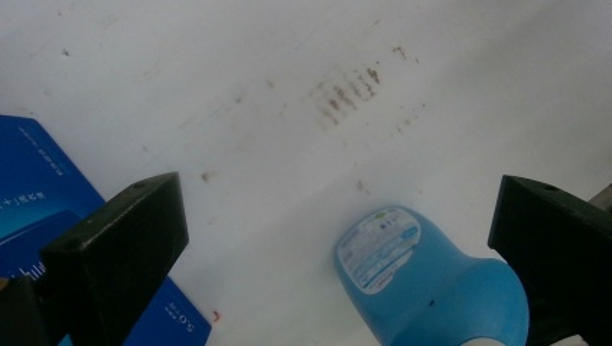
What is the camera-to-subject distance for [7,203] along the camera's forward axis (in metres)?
0.187

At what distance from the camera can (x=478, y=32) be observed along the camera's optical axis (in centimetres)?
29.4

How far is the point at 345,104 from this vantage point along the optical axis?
28.9cm

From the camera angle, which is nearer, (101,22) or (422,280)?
(422,280)

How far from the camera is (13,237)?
177 millimetres

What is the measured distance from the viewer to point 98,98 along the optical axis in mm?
269

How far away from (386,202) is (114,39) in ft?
0.925

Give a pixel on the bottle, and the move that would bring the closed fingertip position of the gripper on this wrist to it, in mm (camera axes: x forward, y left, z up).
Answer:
(425, 274), offset (61, -57, -49)

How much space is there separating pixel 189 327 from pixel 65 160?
7.00 inches

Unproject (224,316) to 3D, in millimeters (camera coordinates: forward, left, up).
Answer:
(300, 79, -138)

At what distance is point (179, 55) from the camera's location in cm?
27.1

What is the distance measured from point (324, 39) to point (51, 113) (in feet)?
0.804

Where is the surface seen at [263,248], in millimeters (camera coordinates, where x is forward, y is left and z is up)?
(296, 41, -71)

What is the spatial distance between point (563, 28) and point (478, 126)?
125mm

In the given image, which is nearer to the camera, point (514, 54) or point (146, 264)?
point (146, 264)

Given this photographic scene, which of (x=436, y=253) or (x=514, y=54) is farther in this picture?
(x=514, y=54)

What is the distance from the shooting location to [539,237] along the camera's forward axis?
0.077 meters

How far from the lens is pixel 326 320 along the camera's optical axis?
31.1 centimetres
